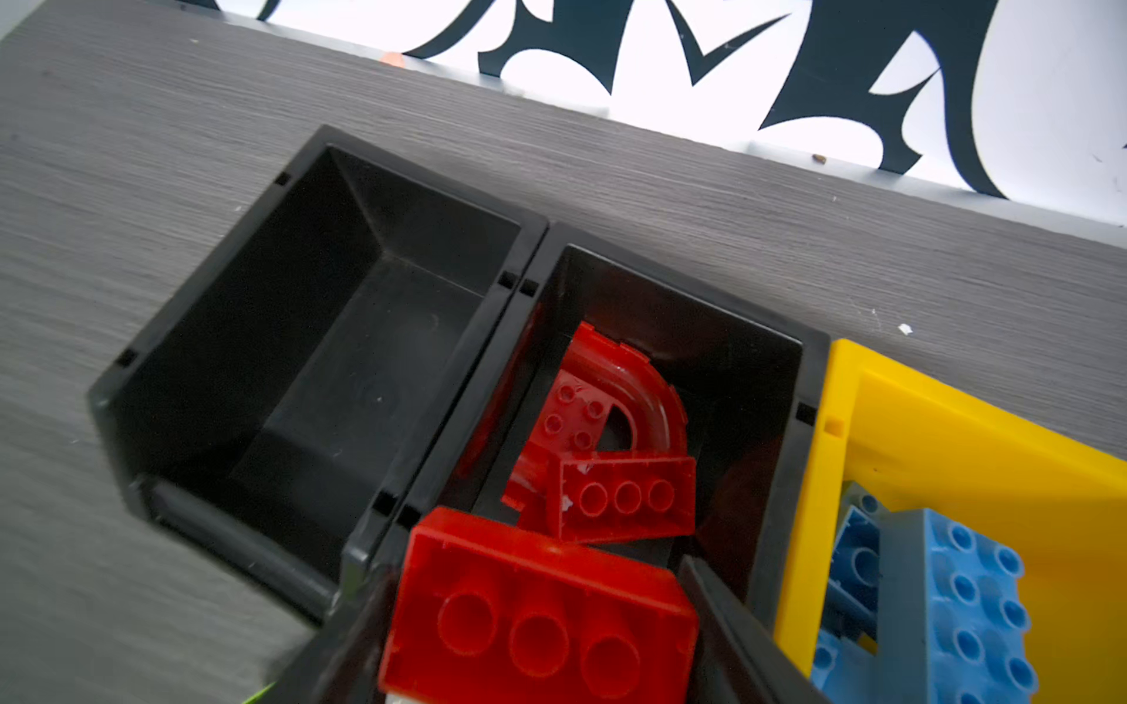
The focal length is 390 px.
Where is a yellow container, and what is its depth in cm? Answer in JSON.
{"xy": [937, 450], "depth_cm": 16.1}
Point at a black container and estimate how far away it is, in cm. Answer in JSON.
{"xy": [283, 389], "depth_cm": 21.8}
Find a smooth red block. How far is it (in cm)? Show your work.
Position in the image: (530, 617)
Endpoints: (397, 596), (691, 664)
Size in the image = sqrt((691 - 397)^2 + (664 - 596)^2) = 302 px
Actual size ≈ 6.3 cm
Distance = focal length * actual size / size in the image = 390 * 6.3 / 302 = 8.1 cm
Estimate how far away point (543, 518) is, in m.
0.18
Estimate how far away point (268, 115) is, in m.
0.30
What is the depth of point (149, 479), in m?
0.16
